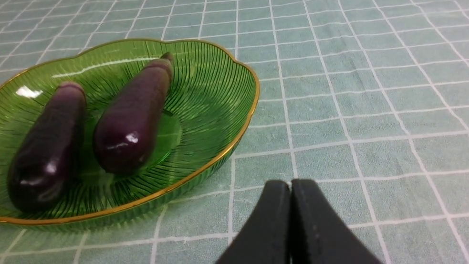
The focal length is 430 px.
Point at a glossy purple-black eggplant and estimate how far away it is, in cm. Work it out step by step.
Position in the image: (43, 164)
Edge pixels: (26, 136), (76, 160)
Apparent span = √((76 - 26)² + (160 - 136)²) = 55 px
Actual span ≈ 4.2 cm
Distance = focal length × actual span / apparent span = 430 × 4.2 / 55 = 32.8 cm
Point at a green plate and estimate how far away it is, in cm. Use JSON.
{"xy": [213, 96], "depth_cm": 42.2}
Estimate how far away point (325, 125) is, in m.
0.381
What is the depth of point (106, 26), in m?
0.611
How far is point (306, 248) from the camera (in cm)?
8.4
